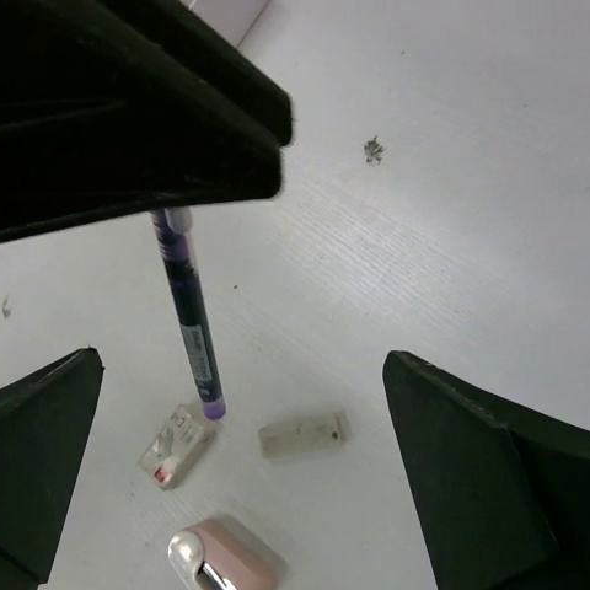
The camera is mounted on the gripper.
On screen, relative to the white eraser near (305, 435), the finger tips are higher.
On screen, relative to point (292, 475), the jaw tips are higher.
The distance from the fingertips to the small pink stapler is 22cm.
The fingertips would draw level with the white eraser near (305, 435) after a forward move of 6cm.
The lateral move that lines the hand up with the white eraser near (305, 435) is 4cm to the right.
